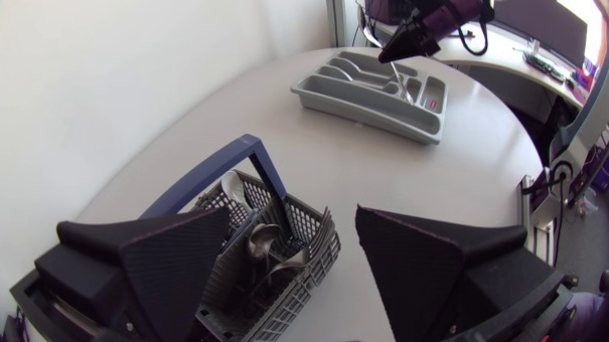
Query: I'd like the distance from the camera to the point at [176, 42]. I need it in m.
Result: Roughly 0.507 m.
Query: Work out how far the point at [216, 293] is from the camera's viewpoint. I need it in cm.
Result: About 21.7 cm from the camera.
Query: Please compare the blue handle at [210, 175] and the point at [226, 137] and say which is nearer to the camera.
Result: Going with the blue handle at [210, 175].
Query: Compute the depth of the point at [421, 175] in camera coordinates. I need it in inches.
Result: Close to 15.0 in.
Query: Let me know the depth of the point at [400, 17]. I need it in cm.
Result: 99.0 cm from the camera.
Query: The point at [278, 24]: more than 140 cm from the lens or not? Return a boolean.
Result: false
